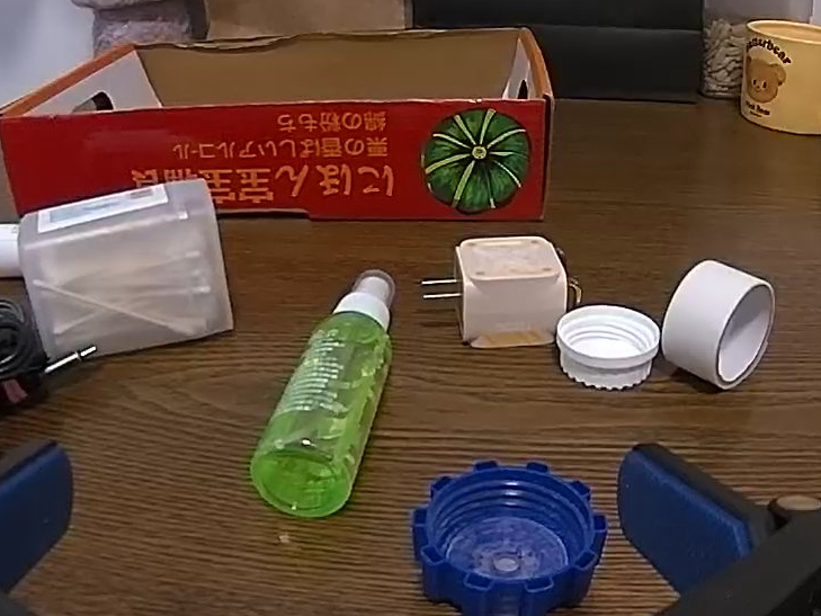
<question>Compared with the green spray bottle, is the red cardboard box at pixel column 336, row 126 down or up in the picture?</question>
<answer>up</answer>
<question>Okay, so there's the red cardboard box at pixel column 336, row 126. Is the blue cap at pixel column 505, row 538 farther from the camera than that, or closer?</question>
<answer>closer</answer>
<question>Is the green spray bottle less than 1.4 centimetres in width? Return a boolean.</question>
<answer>false</answer>
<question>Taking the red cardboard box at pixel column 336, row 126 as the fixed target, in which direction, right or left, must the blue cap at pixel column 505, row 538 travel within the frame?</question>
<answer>left</answer>
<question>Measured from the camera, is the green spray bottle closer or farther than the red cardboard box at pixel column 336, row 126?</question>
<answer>closer</answer>
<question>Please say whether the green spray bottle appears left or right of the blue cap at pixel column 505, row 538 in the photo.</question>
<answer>left</answer>
